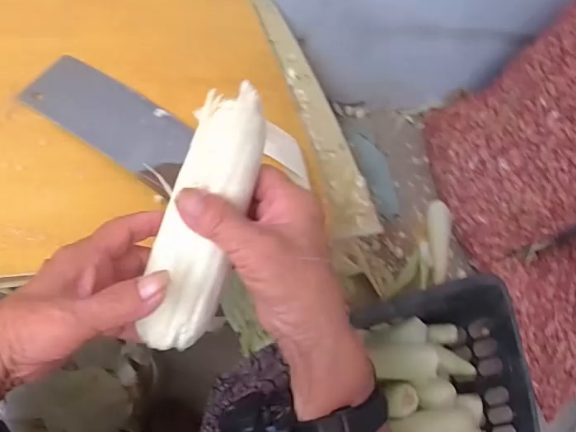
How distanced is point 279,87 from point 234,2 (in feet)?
0.487

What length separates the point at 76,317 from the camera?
9.27 inches

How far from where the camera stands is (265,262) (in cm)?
27.5

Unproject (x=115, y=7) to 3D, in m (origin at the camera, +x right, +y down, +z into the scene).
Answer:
(-0.192, -0.254, 0.547)

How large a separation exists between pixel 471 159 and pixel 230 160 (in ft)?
2.586

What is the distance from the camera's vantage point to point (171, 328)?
29.9cm

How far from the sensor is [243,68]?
599 mm

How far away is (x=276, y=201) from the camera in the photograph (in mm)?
306

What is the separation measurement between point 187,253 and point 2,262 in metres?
0.187

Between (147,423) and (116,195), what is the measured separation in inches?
14.79

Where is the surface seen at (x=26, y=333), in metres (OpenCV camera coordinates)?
(-0.132, 0.062, 0.230)

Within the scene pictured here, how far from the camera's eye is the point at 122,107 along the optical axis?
485 millimetres

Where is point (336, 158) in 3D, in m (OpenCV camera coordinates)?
(0.062, -0.069, 0.620)

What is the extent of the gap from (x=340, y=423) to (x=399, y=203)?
79.9 centimetres

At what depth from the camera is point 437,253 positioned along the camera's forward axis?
100.7 centimetres

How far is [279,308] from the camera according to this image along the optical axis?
11.12 inches

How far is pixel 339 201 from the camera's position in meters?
0.587
